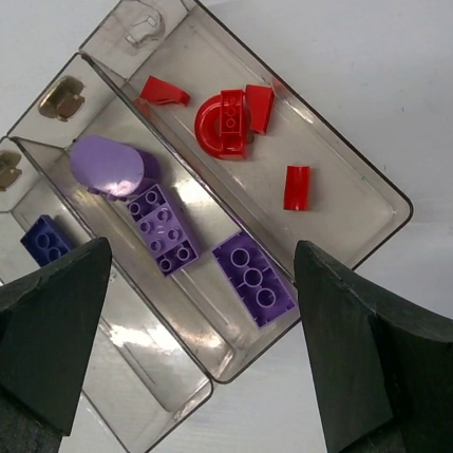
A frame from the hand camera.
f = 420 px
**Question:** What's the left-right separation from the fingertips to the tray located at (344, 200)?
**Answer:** 9.6 centimetres to the right.

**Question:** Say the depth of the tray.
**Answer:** Around 29.3 centimetres.

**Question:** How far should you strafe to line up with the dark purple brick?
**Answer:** 3.1 centimetres to the right.

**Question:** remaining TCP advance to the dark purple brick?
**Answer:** Around 5.9 centimetres.

